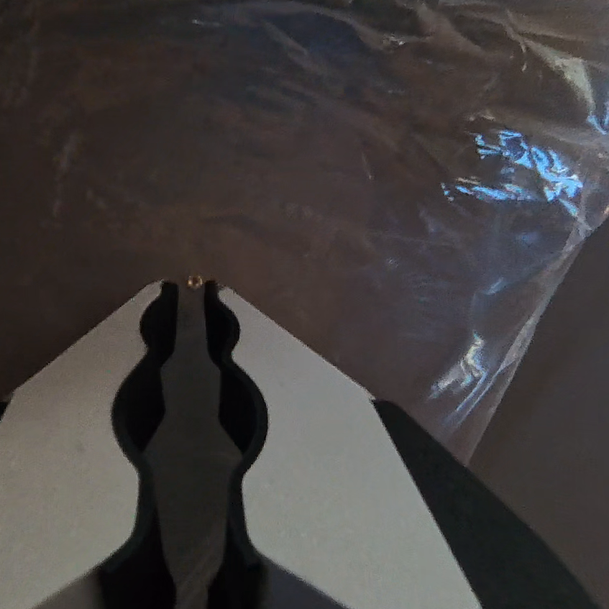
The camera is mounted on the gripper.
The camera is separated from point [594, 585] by 17.8 cm.
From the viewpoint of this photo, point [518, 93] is 18.1 cm away.
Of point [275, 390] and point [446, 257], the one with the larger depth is point [446, 257].
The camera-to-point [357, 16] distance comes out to 17.2 cm.
